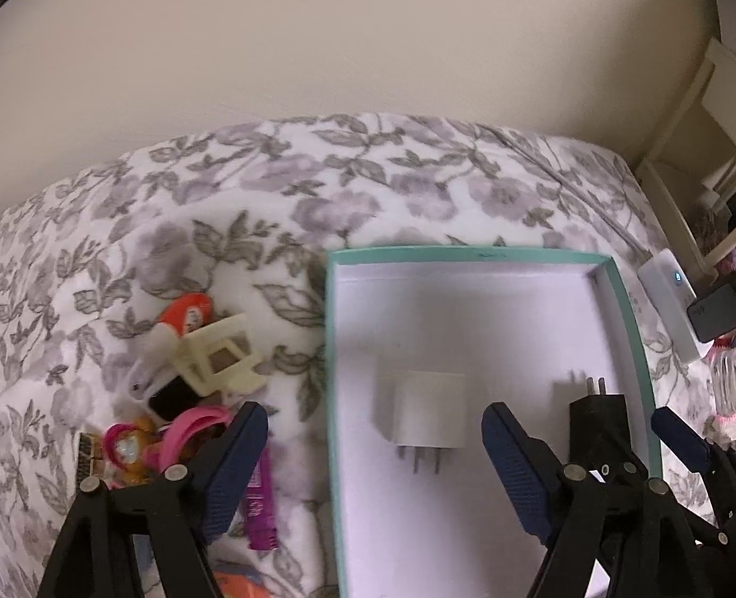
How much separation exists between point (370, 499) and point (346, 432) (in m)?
0.04

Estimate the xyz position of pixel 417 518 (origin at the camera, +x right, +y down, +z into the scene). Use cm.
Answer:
(2.9, 13.0, 16.0)

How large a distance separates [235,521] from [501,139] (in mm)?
432

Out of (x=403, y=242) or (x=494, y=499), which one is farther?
(x=403, y=242)

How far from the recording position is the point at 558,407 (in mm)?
190

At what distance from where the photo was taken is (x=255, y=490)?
15.9 cm

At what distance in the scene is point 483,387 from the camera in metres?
0.20

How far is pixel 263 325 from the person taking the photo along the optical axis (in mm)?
217

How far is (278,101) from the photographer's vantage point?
31.6 cm

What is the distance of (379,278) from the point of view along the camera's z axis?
0.23m

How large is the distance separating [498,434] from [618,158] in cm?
46.4

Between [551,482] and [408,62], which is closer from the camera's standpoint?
[551,482]

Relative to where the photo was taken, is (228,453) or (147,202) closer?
(228,453)

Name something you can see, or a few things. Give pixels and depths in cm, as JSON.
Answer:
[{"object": "white charger", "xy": [431, 410], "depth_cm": 16.5}, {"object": "cream plastic bracket", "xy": [218, 362], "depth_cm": 17.9}, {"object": "orange-and-white tube", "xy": [186, 317], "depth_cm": 18.3}, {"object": "teal-rimmed white tray", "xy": [485, 256], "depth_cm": 21.9}]

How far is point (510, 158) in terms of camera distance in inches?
11.98

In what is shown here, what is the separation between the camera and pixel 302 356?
20.8 cm

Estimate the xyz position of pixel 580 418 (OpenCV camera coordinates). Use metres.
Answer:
(0.140, 0.076, 0.170)

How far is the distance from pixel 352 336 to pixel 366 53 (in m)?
0.30
